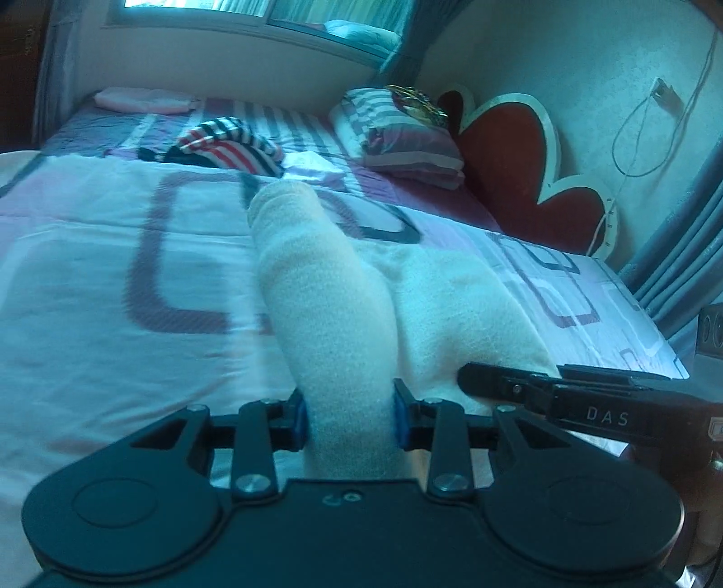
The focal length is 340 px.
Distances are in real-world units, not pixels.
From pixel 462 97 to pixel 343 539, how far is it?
2086 mm

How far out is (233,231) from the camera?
34.3cm

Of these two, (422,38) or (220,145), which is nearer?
(220,145)

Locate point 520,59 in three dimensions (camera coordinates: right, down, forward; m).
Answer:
(0.897, -1.339, 1.285)

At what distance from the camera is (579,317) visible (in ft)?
1.808

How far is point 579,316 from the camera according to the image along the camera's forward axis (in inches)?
21.84

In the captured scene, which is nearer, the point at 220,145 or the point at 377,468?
the point at 377,468

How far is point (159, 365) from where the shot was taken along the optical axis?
0.209 meters

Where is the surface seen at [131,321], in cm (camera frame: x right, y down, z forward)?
(-17.3, 1.1, 22.2)

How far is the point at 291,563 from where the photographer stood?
41 millimetres

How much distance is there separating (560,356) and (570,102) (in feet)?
4.536

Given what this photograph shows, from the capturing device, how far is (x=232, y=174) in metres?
0.421

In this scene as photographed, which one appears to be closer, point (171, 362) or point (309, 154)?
point (171, 362)

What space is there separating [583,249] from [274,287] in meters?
1.298

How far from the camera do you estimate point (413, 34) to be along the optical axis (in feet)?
4.571

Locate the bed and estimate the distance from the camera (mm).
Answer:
(113,272), 243 mm

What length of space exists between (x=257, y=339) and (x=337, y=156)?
1254mm

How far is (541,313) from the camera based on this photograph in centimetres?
49.4
